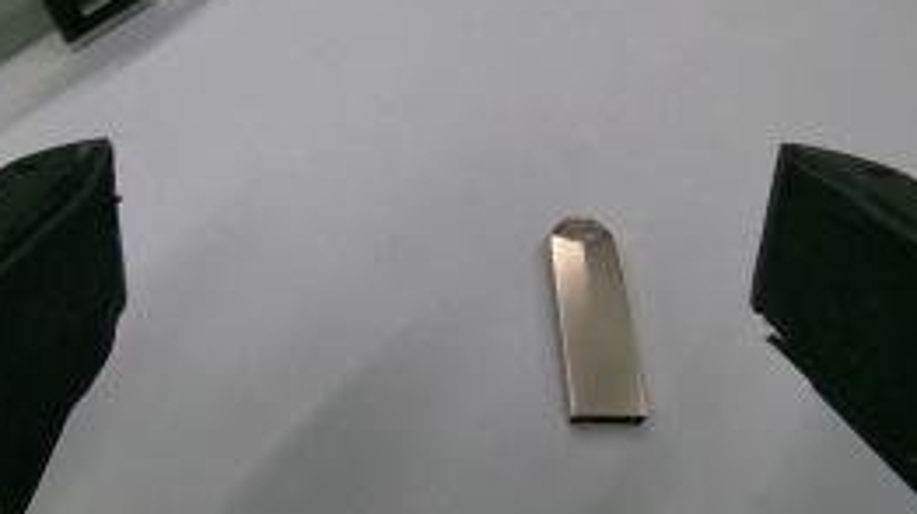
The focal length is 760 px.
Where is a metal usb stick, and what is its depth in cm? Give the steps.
Location: (600, 319)
Edge pixels: (559, 325), (632, 316)
Span in pixels = sqrt((632 - 559)**2 + (325 - 316)**2) = 74 px
True span ~ 1.3 cm
Distance from the camera = focal length * true span / span in pixels = 760 * 1.3 / 74 = 13.4 cm
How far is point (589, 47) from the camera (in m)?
0.180
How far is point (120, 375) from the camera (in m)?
0.132
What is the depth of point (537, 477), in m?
0.119
